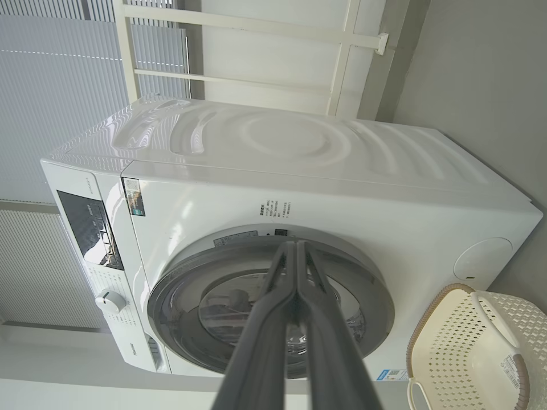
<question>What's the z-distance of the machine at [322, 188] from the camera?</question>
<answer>44.5 centimetres</answer>
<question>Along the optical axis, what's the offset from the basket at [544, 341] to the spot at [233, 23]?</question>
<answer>75.9 centimetres</answer>
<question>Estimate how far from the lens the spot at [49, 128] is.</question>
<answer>140.0 centimetres</answer>
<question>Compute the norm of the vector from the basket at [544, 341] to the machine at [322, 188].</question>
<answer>40.7 centimetres</answer>
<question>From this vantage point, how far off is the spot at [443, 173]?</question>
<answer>54.2 centimetres</answer>
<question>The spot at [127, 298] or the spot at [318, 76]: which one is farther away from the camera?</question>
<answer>the spot at [318, 76]</answer>
